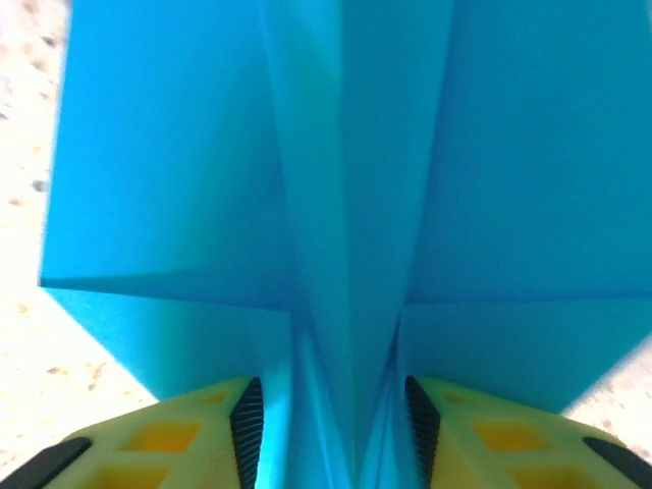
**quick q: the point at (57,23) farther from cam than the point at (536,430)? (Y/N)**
Y

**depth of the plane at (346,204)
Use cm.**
roughly 8.5 cm

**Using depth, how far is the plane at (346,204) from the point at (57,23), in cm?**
roughly 7.6 cm

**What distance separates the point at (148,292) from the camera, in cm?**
roughly 9.4 cm

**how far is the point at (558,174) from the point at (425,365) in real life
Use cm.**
roughly 5.0 cm

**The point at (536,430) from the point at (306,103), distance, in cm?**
roughly 7.4 cm

